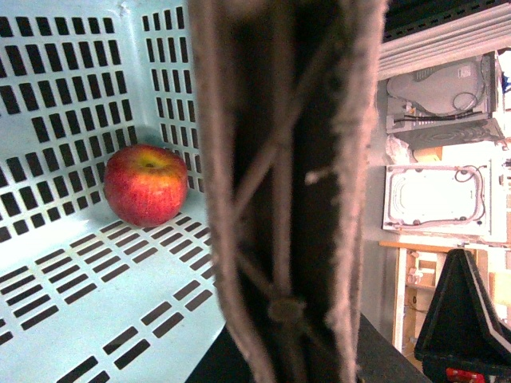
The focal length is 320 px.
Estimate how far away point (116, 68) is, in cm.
29.1
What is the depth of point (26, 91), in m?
0.25
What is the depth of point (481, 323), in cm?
21.6
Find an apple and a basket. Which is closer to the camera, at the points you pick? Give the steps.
Apple: at (146, 177), depth ~ 27.9 cm
Basket: at (107, 299), depth ~ 24.5 cm
Compare the depths: 24.5 < 27.9
Closer to the camera: basket
